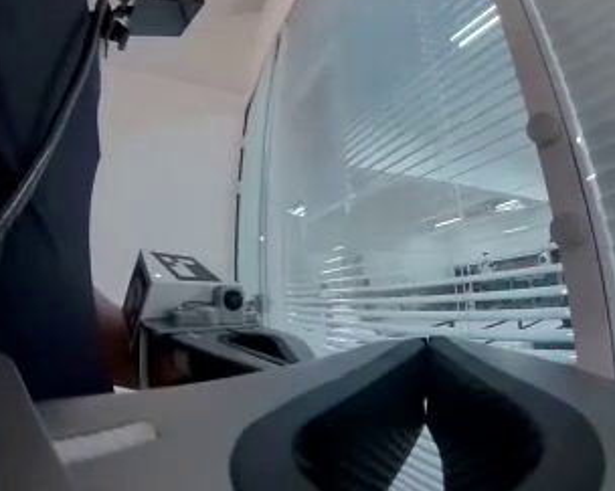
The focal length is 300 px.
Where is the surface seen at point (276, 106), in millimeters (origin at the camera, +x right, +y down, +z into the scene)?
(-145, -528, 1161)

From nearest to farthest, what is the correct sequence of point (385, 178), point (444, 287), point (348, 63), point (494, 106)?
point (494, 106) → point (444, 287) → point (385, 178) → point (348, 63)

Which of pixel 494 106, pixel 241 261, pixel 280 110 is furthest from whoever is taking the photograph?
pixel 241 261

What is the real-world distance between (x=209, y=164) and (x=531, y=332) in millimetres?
2020

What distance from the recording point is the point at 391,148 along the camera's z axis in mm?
501

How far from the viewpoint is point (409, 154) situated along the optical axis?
0.456 meters

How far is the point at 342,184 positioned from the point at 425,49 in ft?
1.080

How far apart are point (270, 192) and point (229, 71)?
149.9 cm

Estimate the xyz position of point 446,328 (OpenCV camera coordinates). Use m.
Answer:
(0.177, 0.118, 0.384)

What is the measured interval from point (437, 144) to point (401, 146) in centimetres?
8.8

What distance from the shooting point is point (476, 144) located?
0.327 meters

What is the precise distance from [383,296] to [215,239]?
1.584 meters

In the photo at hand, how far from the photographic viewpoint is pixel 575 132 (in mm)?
195

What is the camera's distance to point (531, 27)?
0.742ft

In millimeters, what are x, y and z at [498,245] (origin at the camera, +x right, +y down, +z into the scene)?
(211, 6, 301)

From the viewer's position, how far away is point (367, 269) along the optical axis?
1.865 feet

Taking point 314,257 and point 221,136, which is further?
point 221,136

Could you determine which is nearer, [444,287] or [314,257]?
[444,287]

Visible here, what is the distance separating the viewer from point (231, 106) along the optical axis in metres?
2.084

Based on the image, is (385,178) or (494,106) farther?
(385,178)

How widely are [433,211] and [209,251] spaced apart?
5.589 ft

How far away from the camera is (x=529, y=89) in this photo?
0.237 meters

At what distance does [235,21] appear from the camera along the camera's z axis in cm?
217.4
